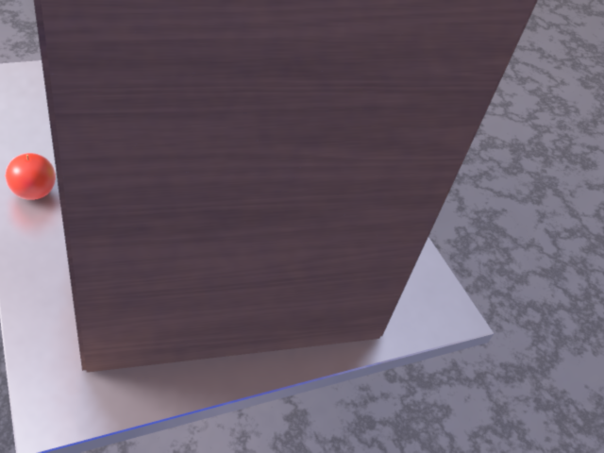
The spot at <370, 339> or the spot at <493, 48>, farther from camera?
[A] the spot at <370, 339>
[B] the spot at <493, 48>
[A]
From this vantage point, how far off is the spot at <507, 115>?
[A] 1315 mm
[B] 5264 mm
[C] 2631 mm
[C]
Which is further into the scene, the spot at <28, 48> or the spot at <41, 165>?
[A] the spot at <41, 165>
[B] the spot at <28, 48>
[B]
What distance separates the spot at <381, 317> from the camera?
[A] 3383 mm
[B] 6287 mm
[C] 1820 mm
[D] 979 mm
[D]
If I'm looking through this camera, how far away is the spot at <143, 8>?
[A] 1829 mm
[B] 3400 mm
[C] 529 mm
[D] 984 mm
[C]
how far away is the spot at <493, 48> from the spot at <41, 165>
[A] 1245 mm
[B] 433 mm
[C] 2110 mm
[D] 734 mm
[D]
